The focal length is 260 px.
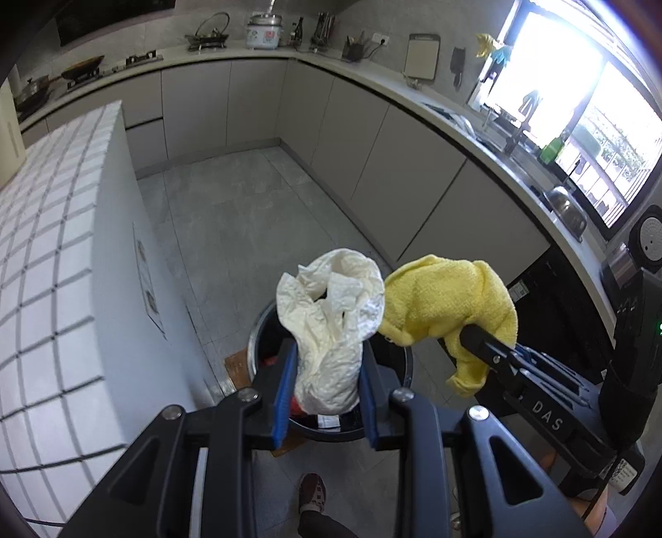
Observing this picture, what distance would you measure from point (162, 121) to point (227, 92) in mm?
459

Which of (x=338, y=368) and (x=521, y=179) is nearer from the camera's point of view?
(x=338, y=368)

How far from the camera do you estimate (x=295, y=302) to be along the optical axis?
11.9 centimetres

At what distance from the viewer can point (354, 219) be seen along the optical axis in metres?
1.459

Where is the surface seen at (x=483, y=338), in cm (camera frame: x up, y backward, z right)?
(-3.7, -13.9, 10.5)

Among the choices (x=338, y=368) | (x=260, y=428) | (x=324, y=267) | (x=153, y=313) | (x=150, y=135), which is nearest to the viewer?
(x=260, y=428)

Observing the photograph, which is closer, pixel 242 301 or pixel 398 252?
pixel 242 301

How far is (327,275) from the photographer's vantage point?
4.82 inches

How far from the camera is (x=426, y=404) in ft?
0.223

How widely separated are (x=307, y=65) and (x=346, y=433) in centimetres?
175.4

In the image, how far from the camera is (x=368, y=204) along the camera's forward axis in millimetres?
1301

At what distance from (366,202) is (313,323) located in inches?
51.17

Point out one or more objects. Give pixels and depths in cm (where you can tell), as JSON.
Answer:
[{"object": "cloth", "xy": [447, 302], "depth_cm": 14.2}, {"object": "crumpled white paper towel", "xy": [331, 327], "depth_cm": 10.7}, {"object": "round black trash bin", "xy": [256, 335], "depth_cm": 32.6}, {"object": "white tiled counter", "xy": [45, 264]}]

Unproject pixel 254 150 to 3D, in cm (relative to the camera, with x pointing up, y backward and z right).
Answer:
(103.3, -175.0, -54.5)

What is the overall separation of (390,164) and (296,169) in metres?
0.868

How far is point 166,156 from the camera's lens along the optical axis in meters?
1.338

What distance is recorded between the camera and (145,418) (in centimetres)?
11.7

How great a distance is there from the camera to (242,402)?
0.070m
